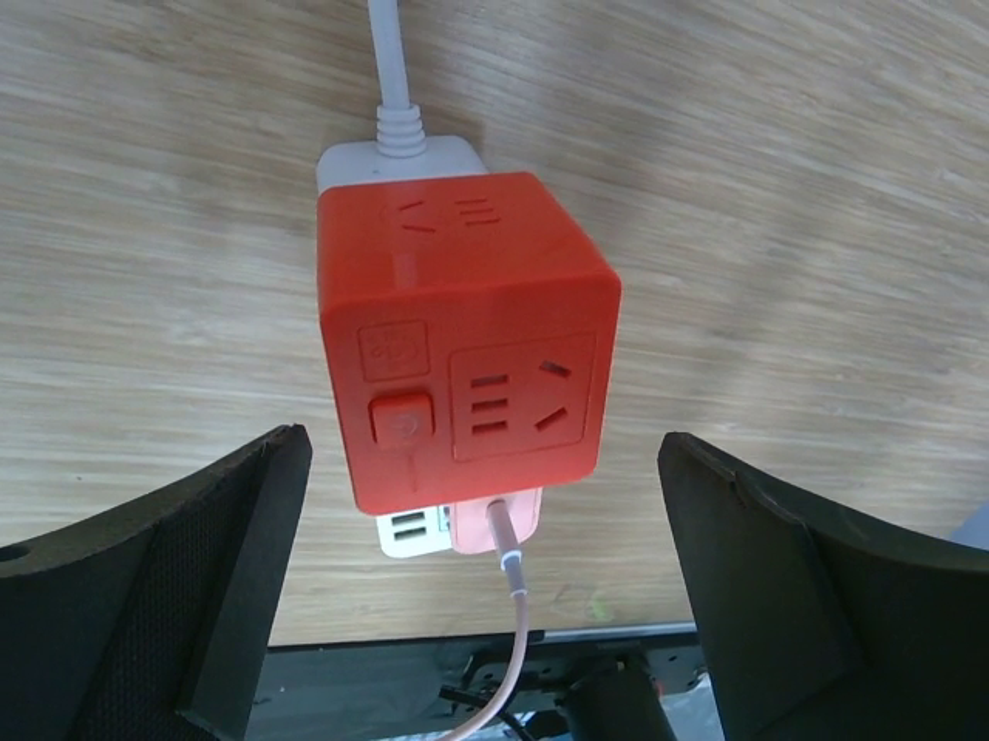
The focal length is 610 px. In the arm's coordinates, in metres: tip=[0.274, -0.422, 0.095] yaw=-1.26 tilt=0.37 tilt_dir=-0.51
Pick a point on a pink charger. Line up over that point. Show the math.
Pink charger: at (469, 516)
Spot straight below the gripper: (482, 448)
Error right in the image ≈ -0.002 m
Error up in the image ≈ -0.032 m
Image right, in the arm's axes = (cos(yaw), sin(yaw)) = (cos(-1.26), sin(-1.26)) = (0.306, -0.952)
Image up, in the arm's axes = (-sin(yaw), cos(yaw)) = (0.952, 0.306)
Move = error right × image right + error up × image up = -0.002 × (0.306, -0.952) + (-0.032) × (0.952, 0.306) = (-0.031, -0.008) m
New position = tip + move = (0.274, -0.422) + (-0.031, -0.008) = (0.243, -0.430) m
Length of the move = √((-0.031)² + (-0.008)²) = 0.032 m
Lined up before the move (within 0.02 m)? 0.032 ≥ 0.02, so no
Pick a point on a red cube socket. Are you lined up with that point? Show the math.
Red cube socket: at (469, 297)
Spot straight below the gripper: (482, 448)
Error right in the image ≈ -0.006 m
Error up in the image ≈ 0.048 m
Image right, in the arm's axes = (cos(yaw), sin(yaw)) = (cos(-1.26), sin(-1.26)) = (0.306, -0.952)
Image up, in the arm's axes = (-sin(yaw), cos(yaw)) = (0.952, 0.306)
Move = error right × image right + error up × image up = -0.006 × (0.306, -0.952) + 0.048 × (0.952, 0.306) = (0.044, 0.020) m
New position = tip + move = (0.274, -0.422) + (0.044, 0.020) = (0.318, -0.402) m
Length of the move = √(0.044² + 0.020²) = 0.048 m
Lined up (within 0.02 m)? 0.048 ≥ 0.02, so no
